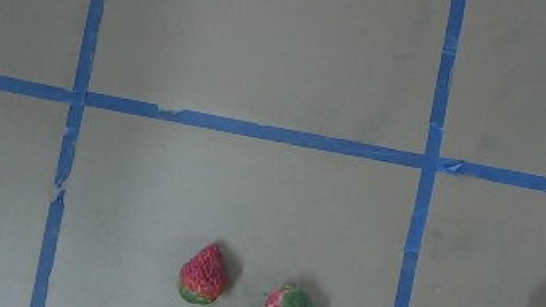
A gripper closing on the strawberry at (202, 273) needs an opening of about 31 mm.
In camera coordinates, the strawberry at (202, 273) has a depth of 495 mm.
